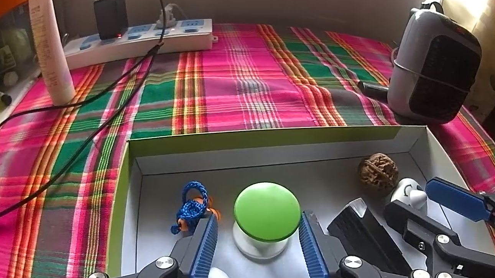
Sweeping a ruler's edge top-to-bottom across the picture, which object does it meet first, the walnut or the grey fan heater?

the grey fan heater

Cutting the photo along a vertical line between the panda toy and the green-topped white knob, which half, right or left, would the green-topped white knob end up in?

left

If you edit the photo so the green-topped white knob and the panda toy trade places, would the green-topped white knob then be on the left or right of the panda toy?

right

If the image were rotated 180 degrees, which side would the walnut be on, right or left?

left

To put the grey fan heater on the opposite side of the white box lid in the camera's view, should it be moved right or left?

left

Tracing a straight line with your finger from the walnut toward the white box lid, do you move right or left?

left

